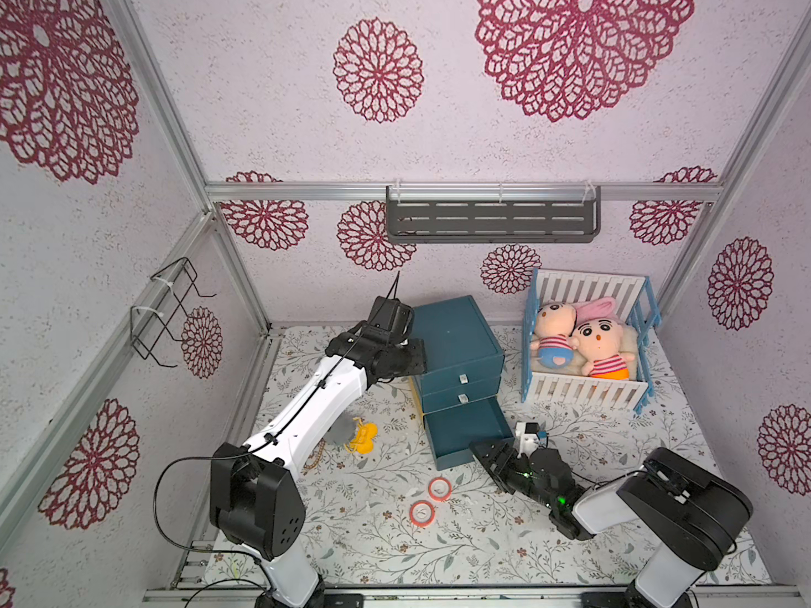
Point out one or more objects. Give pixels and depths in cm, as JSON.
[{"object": "teal drawer cabinet", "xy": [457, 396], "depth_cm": 94.0}, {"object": "plush doll striped shirt", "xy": [599, 341], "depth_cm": 99.8}, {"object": "white blue toy crib", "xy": [634, 296], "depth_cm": 109.0}, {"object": "yellow flower toy", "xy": [363, 442], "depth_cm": 98.9}, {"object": "grey plush keychain", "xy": [342, 432], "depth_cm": 94.5}, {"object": "plush doll blue outfit", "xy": [555, 322], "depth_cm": 104.6}]
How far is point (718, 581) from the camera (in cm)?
79.6
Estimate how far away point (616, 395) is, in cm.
101.0
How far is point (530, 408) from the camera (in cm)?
105.5
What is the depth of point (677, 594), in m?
0.59
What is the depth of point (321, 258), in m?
1.11
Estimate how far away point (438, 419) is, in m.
0.96
